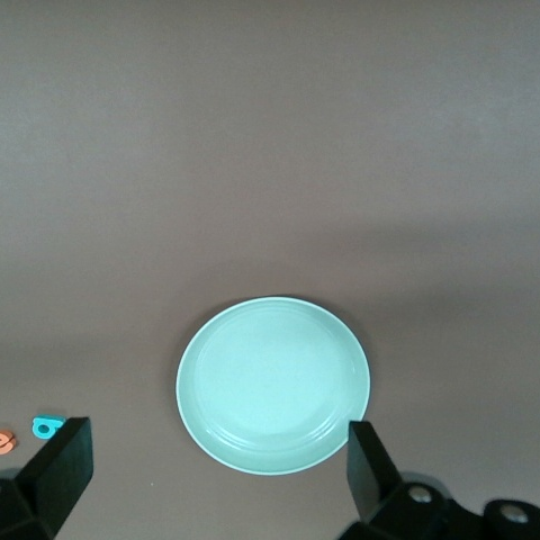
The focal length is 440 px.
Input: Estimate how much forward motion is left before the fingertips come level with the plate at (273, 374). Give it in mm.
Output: Something like 290 mm.
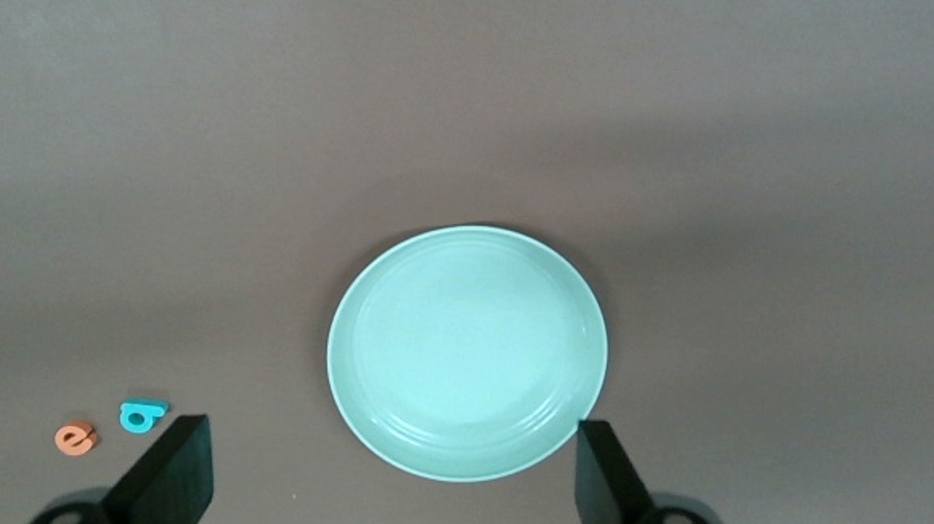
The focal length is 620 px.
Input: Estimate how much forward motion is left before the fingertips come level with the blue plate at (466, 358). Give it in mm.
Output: Something like 287 mm.
